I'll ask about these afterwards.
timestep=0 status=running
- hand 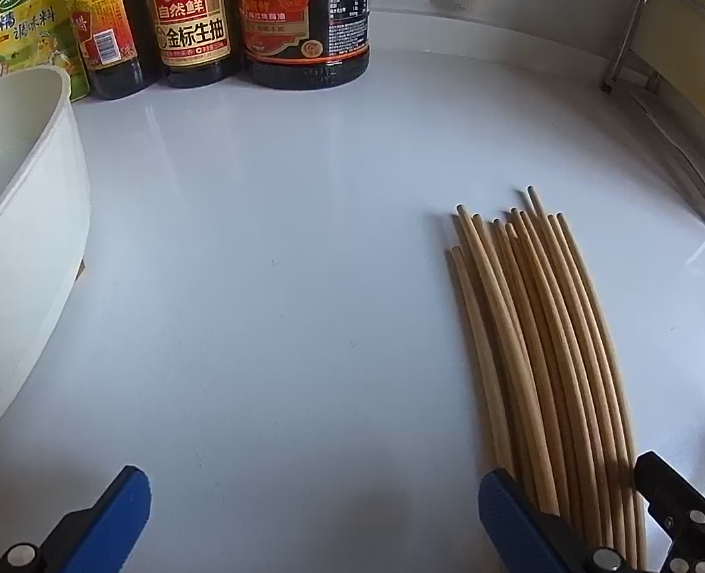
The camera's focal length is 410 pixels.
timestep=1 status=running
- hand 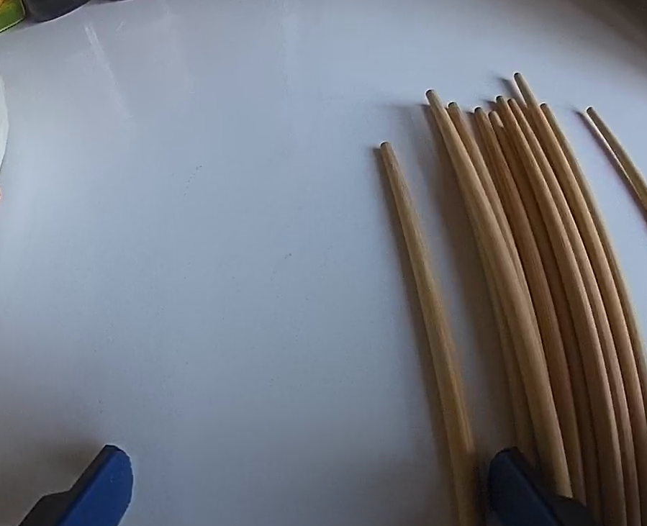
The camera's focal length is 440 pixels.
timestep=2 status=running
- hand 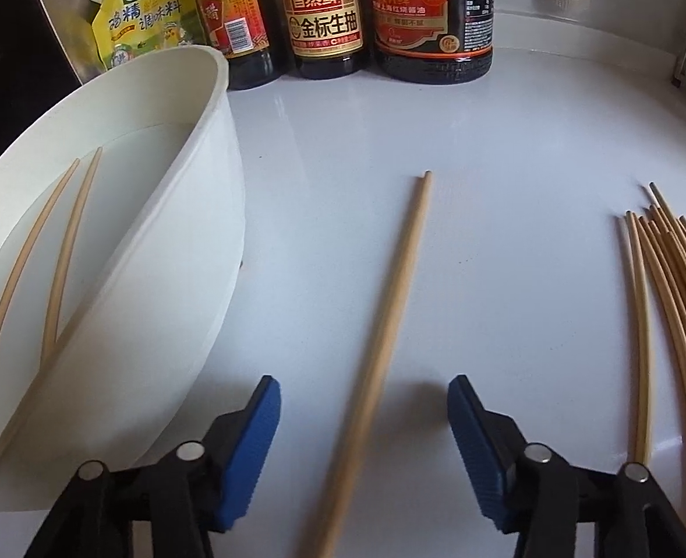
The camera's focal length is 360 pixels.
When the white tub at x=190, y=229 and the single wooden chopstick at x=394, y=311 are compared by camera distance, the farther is the single wooden chopstick.
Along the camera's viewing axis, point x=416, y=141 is 0.202 m out.
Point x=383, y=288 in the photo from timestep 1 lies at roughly 0.136 m from the camera.
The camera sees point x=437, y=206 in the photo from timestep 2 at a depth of 0.171 m.
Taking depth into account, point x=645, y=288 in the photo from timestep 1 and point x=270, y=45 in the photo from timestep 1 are 0.205 m apart.
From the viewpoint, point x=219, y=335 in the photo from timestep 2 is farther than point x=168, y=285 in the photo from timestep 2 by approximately 0.059 m.
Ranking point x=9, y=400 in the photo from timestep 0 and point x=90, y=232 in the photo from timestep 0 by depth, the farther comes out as point x=90, y=232 in the photo from timestep 0.
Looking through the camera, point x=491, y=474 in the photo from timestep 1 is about 0.102 m away.
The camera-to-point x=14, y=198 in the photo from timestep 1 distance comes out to 0.162 m.
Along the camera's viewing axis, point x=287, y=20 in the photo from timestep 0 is 0.238 m out.
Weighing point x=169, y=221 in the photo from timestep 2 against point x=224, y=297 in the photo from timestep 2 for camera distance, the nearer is point x=169, y=221 in the photo from timestep 2.
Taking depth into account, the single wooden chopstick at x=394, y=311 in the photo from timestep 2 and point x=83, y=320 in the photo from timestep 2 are 0.112 m apart.
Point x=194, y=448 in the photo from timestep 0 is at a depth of 0.135 m.
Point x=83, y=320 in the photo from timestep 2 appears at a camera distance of 0.064 m.
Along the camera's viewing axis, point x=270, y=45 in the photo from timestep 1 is 0.209 m out.
